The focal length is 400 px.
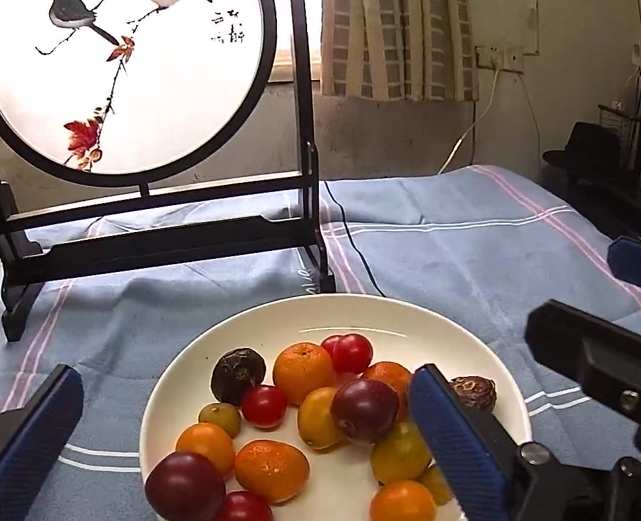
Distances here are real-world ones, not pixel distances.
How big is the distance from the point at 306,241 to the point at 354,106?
754mm

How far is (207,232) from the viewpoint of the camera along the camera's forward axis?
0.409 meters

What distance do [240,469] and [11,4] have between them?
42.3 centimetres

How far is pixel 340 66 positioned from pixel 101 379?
0.855 m

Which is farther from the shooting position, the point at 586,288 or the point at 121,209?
the point at 586,288

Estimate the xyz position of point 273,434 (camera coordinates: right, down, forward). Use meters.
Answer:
(-0.028, 0.117, 0.254)

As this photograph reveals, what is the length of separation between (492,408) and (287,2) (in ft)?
1.283

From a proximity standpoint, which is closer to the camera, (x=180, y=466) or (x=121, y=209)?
(x=180, y=466)

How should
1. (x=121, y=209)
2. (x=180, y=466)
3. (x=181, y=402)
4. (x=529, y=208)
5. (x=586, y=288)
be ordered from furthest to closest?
(x=529, y=208), (x=586, y=288), (x=121, y=209), (x=181, y=402), (x=180, y=466)

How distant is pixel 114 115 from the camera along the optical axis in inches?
12.78

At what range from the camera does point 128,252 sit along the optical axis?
15.42 inches

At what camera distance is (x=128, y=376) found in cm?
29.9

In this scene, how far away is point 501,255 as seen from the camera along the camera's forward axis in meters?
0.472

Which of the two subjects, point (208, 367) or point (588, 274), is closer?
point (208, 367)

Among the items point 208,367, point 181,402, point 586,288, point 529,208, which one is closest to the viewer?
point 181,402

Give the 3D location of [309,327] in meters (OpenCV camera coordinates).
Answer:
(-0.009, 0.056, 0.337)

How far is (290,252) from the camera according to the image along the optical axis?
1.566 ft

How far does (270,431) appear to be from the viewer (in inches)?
10.06

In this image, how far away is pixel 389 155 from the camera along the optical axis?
1.145 m

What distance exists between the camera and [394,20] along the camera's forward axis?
0.810m

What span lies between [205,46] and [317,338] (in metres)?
0.284

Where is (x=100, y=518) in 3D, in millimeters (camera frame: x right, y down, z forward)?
(-129, 165, 186)

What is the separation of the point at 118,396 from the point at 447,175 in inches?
25.29
